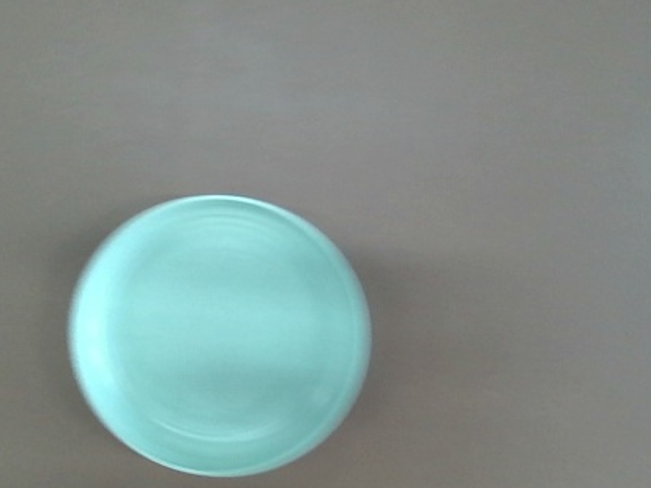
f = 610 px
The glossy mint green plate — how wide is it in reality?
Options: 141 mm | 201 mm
201 mm
